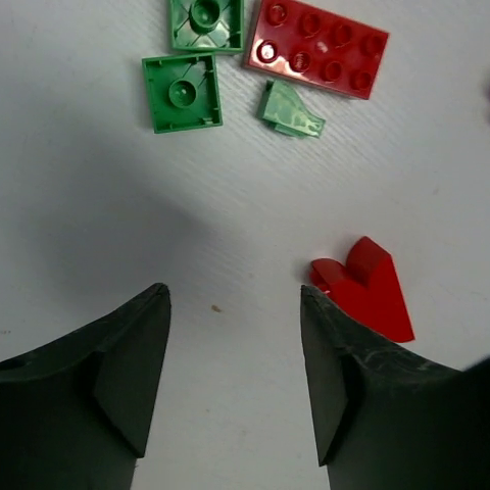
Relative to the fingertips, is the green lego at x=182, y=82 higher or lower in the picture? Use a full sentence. The green lego at x=182, y=82 is higher in the picture.
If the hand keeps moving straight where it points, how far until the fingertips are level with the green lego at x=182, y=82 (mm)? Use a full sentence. The approach-axis offset between the TCP and the green lego at x=182, y=82 is 91 mm.
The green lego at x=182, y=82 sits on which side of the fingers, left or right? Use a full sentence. To center on the green lego at x=182, y=82, the arm must translate left.
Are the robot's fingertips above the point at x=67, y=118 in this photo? No.
